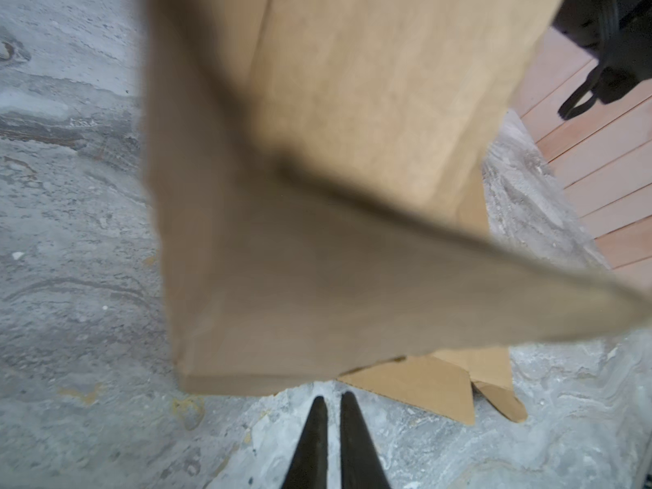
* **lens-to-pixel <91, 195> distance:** 15.3 cm
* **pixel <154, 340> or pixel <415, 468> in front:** Pixel <154, 340>
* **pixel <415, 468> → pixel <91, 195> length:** 24.4 cm
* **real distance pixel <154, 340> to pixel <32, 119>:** 13.3 cm
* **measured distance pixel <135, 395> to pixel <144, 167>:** 12.1 cm
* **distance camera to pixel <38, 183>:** 14.4 cm
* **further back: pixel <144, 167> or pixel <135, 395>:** Pixel <144, 167>
